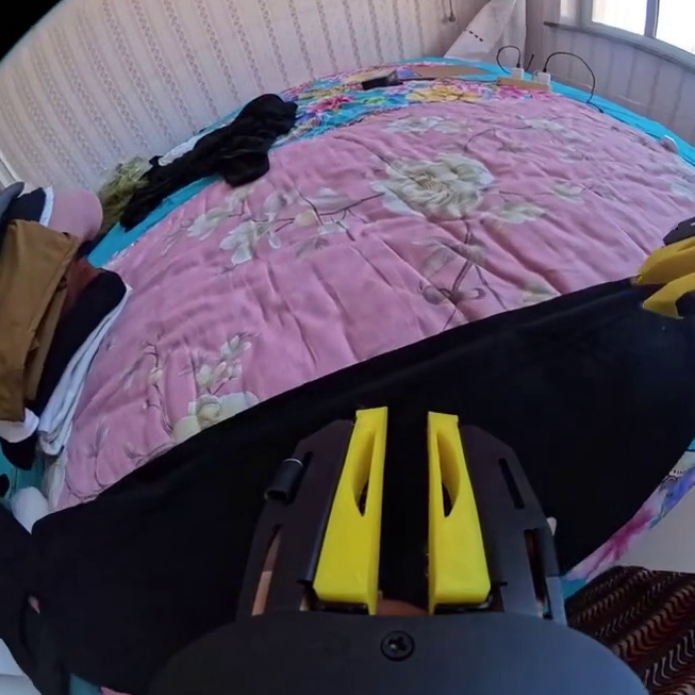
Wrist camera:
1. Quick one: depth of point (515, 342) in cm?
21.3 cm.
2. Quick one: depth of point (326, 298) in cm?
31.7 cm.
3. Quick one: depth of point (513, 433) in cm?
17.4 cm.
